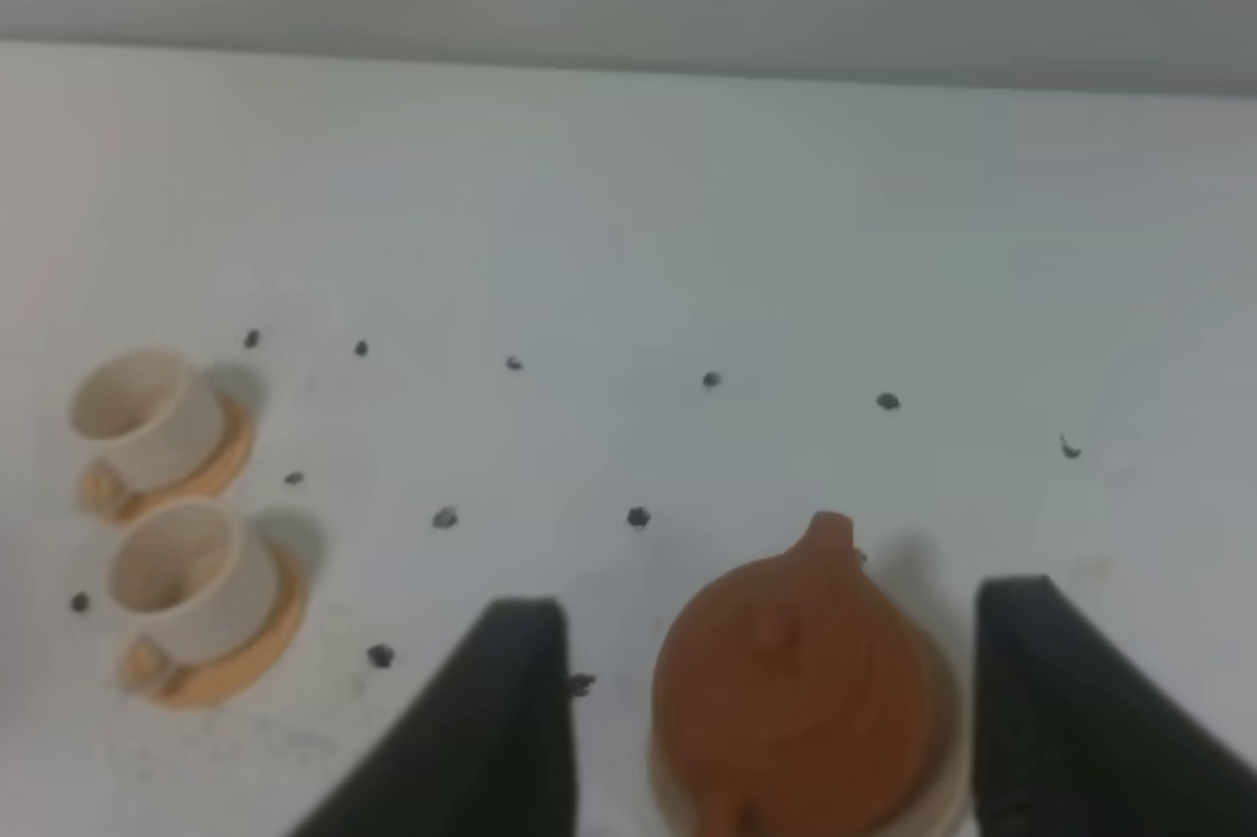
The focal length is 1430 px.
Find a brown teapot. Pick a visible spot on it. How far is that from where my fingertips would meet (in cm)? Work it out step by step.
Where the fingertips would meet: at (759, 665), depth ≈ 12.0 cm
Brown teapot: at (794, 681), depth ≈ 42.3 cm
Ahead = object depth − fingertip depth = 42.3 − 12.0 = 30.3 cm
Right of the fingertips ≈ 2.2 cm
Down from the fingertips ≈ 8.2 cm
Distance = √(ahead² + right² + down²) = √(30.3² + 2.2² + 8.2²) = 31.5 cm
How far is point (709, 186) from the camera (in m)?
0.698
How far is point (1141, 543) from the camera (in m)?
0.512
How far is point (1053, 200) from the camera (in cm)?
64.0
